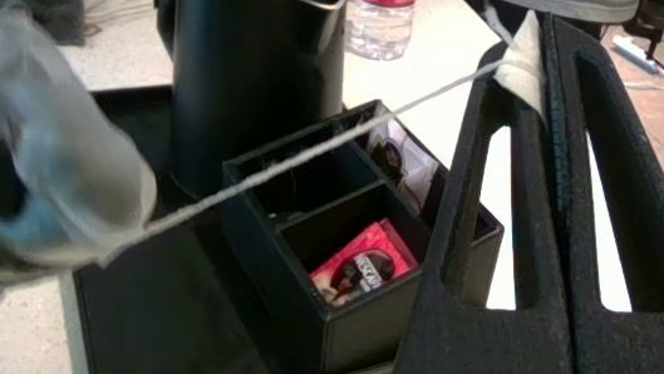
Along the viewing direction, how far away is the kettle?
0.562 metres.
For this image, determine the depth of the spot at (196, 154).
0.626 metres.
